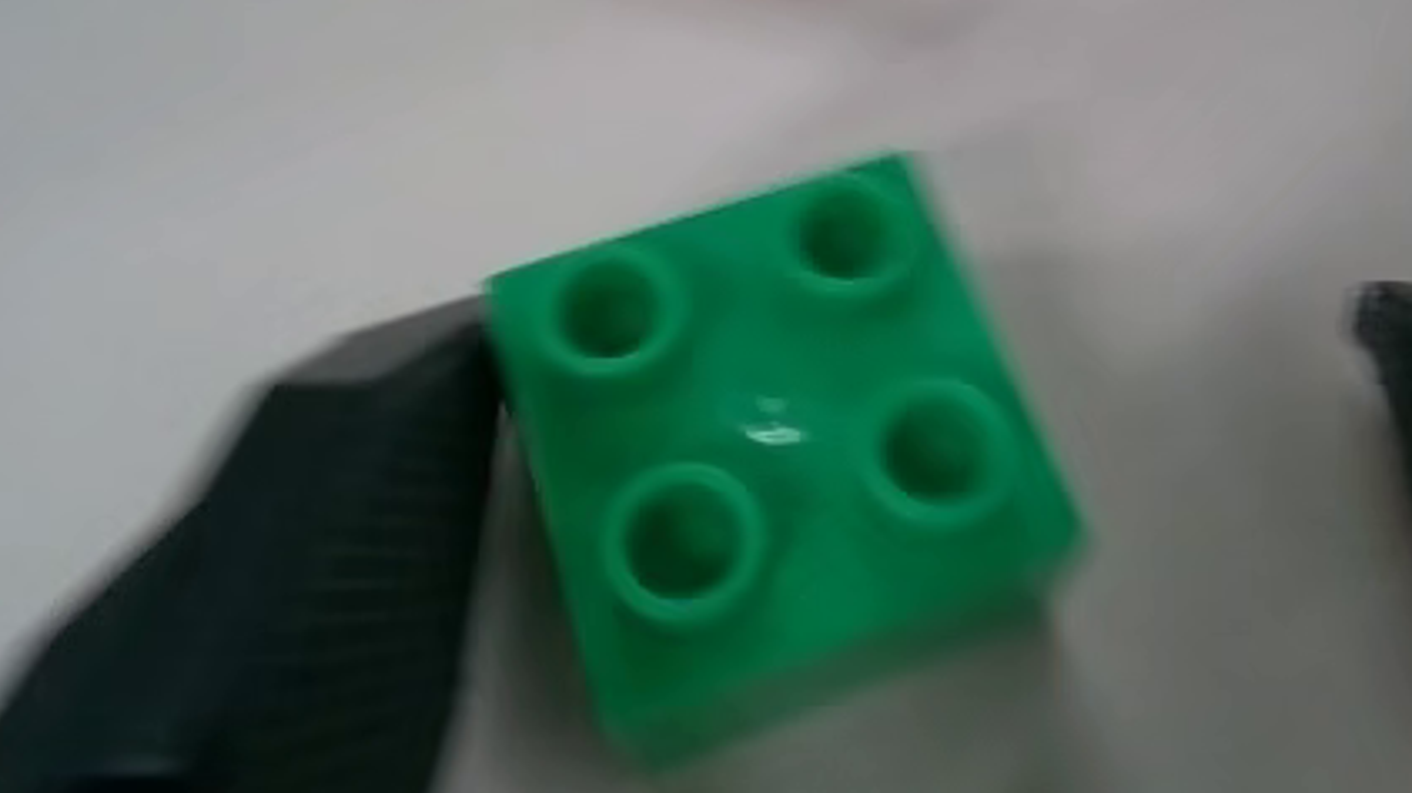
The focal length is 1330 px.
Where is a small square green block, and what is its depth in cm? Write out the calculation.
Position in the image: (798, 483)
Endpoints: (551, 529), (1008, 376)
Size in pixels = sqrt((1008 - 551)^2 + (529 - 376)^2) = 482 px
Physical size: about 3.2 cm
Depth = focal length * physical size / size in pixels = 1330 * 3.2 / 482 = 8.8 cm
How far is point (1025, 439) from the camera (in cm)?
9.0
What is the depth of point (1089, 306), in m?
0.114
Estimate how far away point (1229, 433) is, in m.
0.107
